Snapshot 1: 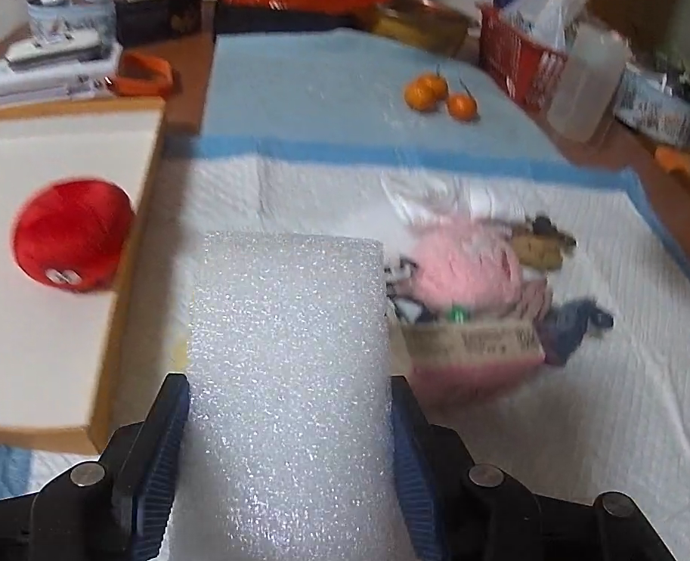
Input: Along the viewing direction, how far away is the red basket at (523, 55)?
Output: About 53 cm from the camera.
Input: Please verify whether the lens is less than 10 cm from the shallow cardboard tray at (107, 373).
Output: no
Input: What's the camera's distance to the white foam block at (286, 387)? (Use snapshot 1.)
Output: Around 11 cm.
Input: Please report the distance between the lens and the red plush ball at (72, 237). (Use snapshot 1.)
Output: 20 cm.
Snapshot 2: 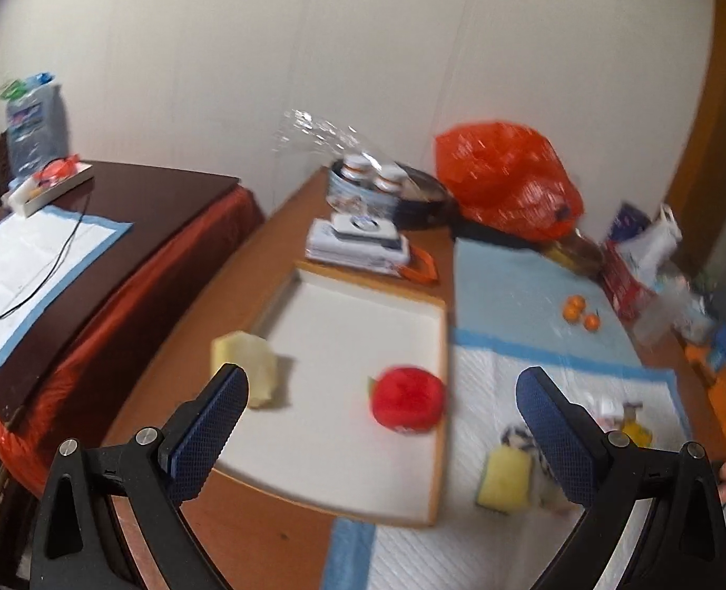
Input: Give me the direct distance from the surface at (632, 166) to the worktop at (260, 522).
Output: Roughly 112 cm.
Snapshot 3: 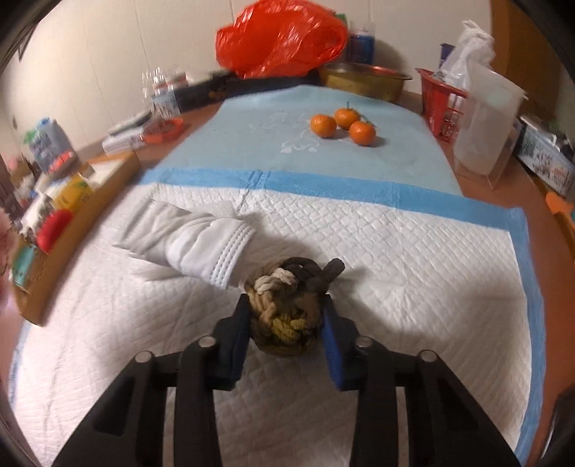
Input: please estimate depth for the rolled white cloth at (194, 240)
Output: Maybe 11 cm.
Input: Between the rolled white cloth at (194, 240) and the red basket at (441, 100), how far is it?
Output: Around 36 cm, point to point.
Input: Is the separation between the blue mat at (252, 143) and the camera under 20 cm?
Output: no
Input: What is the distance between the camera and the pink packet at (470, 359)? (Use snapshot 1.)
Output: Around 20 cm.
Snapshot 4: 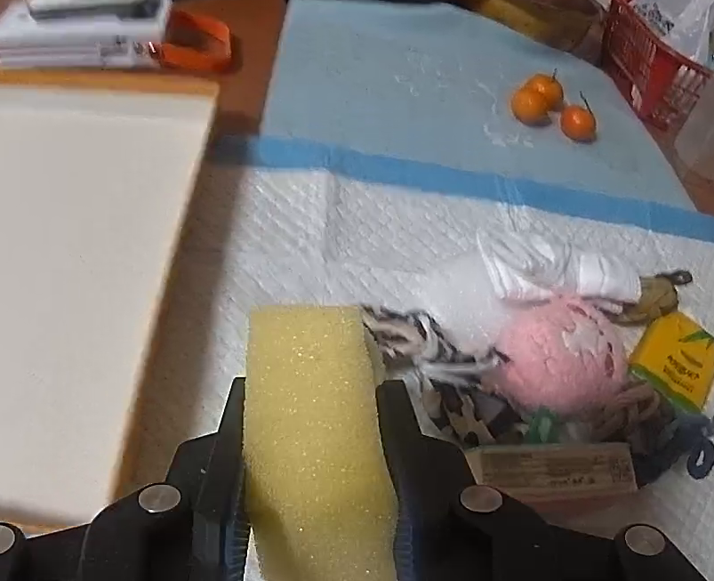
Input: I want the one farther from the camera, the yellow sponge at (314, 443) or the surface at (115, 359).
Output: the surface at (115, 359)
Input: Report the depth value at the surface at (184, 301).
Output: The depth is 26 cm.
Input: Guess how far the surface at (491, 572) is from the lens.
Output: Somewhere near 6 cm.
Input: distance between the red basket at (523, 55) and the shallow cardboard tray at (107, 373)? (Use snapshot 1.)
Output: roughly 59 cm
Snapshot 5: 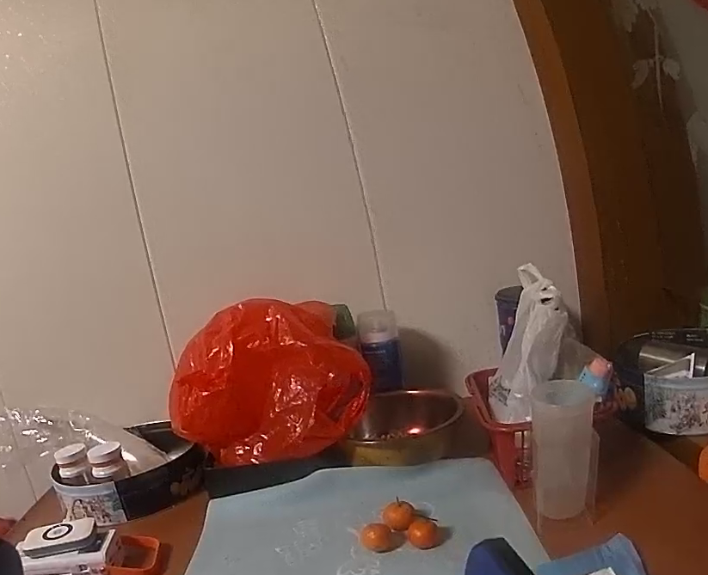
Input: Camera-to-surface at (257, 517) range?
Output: That's 63 cm.
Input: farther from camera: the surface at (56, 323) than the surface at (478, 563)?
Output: yes
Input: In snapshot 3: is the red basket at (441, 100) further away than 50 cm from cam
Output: no
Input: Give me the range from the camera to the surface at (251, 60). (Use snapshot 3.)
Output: 34 cm, roughly.
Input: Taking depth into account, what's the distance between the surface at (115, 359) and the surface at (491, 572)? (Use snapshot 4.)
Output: Around 21 cm.
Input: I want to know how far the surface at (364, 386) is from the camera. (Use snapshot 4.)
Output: It's roughly 10 cm from the lens.
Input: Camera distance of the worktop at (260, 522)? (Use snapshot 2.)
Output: Close to 20 cm.
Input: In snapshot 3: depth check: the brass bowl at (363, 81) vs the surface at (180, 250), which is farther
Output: It would be the brass bowl at (363, 81).
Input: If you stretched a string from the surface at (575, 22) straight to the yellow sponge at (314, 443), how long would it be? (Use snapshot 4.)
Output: Straight line: 59 cm.
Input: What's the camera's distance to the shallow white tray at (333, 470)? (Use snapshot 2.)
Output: The shallow white tray at (333, 470) sits about 25 cm away.
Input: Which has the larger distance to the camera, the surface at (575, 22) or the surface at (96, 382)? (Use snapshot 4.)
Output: The surface at (575, 22) is the more distant one.
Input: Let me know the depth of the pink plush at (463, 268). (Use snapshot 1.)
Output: 25 cm or so.
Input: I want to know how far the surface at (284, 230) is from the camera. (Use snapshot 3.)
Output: Close to 17 cm.
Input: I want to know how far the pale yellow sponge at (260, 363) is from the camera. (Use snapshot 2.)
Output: It's about 29 cm away.
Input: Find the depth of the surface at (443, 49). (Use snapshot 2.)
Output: Roughly 60 cm from the viewpoint.
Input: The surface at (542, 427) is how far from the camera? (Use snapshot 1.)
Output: 24 cm from the camera.
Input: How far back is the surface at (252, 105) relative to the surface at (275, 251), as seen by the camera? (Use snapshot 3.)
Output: Looks like 20 cm.
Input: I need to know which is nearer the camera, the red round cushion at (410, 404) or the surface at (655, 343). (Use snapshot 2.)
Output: That would be the red round cushion at (410, 404).
